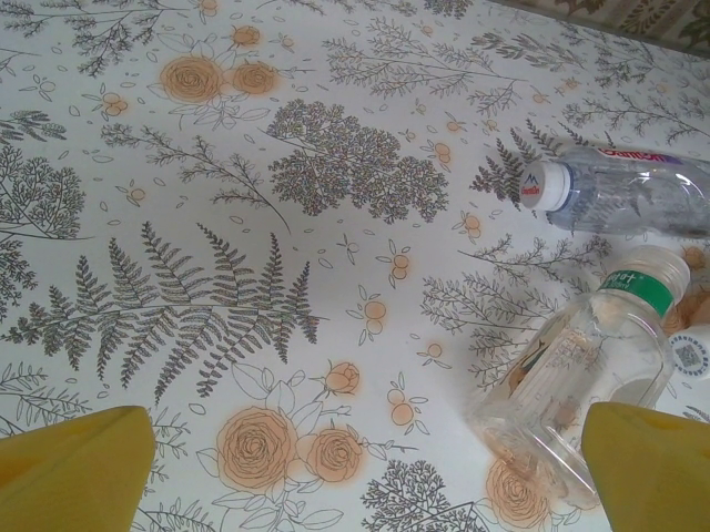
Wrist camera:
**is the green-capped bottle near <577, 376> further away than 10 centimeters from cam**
yes

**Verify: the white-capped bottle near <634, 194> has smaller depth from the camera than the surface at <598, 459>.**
no

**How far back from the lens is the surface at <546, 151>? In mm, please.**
about 334 millimeters

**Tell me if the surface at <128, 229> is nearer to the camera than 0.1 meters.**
no

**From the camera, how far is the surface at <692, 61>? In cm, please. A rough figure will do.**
about 42 centimeters

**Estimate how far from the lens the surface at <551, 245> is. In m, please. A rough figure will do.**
about 0.30 meters

